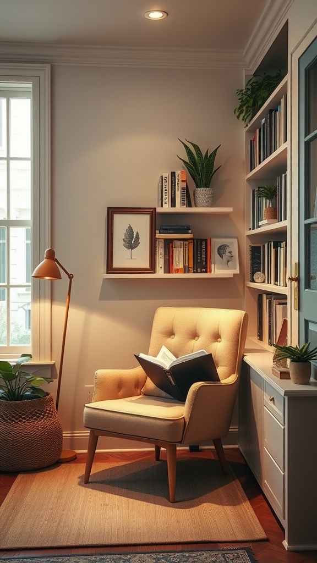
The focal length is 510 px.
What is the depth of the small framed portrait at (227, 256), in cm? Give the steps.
Opposite edges: (224, 238), (224, 273)
Physical size ≈ 25.1 cm
Size in pixels = 273 - 238 = 35 px
Distance = focal length × physical size / size in pixels = 510 × 25.1 / 35 = 365.7 cm
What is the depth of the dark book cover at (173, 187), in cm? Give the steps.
Opposite edges: (173, 171), (173, 207)
Physical size ≈ 24.8 cm
Size in pixels = 207 - 171 = 36 px
Distance = focal length × physical size / size in pixels = 510 × 24.8 / 36 = 351.3 cm
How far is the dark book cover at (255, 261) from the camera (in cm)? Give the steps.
Opposite edges: (253, 245), (253, 281)
Physical size ≈ 25.2 cm
Size in pixels = 281 - 245 = 36 px
Distance = focal length × physical size / size in pixels = 510 × 25.2 / 36 = 357.0 cm
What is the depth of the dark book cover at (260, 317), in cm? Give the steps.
Opposite edges: (260, 294), (260, 340)
Physical size ≈ 31.8 cm
Size in pixels = 340 - 294 = 46 px
Distance = focal length × physical size / size in pixels = 510 × 31.8 / 46 = 352.6 cm
